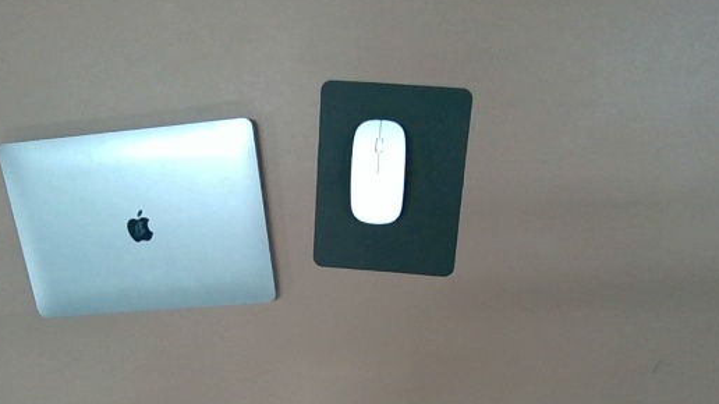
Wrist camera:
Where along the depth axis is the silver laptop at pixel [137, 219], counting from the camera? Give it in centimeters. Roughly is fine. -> Looks like 63 cm.
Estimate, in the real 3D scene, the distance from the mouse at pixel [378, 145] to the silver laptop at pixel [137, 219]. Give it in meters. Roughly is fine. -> Estimated: 0.29 m.
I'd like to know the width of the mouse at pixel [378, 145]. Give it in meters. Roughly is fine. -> Around 0.06 m, I'd say.
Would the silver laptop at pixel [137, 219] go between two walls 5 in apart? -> no
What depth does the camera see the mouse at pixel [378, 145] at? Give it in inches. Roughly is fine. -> The mouse at pixel [378, 145] sits about 23 in away.
